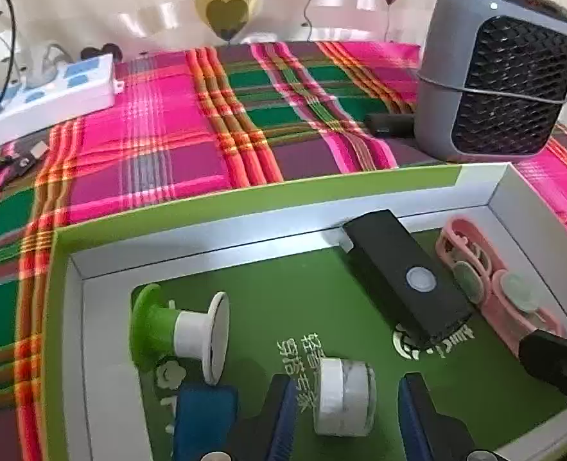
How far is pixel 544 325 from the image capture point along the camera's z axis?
14.5 cm

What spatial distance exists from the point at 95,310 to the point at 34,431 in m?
0.062

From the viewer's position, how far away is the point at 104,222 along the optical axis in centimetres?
15.9

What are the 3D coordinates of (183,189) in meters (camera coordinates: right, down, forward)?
(-0.058, -0.025, 0.225)

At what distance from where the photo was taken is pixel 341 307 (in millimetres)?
170

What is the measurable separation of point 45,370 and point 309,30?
0.433m

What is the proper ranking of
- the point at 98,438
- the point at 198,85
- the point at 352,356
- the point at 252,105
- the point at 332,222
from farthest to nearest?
the point at 198,85 → the point at 252,105 → the point at 332,222 → the point at 352,356 → the point at 98,438

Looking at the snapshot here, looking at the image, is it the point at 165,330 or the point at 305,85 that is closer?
the point at 165,330

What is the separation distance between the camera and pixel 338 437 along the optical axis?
0.130 metres

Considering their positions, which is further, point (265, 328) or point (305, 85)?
point (305, 85)

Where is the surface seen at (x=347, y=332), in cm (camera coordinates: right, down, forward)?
(2.7, 4.3, 16.2)

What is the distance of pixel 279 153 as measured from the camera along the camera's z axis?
25.1 centimetres

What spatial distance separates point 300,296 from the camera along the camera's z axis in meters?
0.174

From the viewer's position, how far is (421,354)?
155mm

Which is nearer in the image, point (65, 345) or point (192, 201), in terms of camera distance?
point (65, 345)

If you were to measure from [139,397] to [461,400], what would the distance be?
13.0cm

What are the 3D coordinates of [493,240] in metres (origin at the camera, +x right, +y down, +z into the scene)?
(0.120, 0.003, 0.205)

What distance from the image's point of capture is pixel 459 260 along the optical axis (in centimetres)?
17.9

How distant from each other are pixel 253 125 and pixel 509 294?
0.672 feet

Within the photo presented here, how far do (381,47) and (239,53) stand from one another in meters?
0.171

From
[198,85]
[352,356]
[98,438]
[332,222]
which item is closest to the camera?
[98,438]

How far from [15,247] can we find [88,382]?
0.105 meters

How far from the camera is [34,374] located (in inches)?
5.56
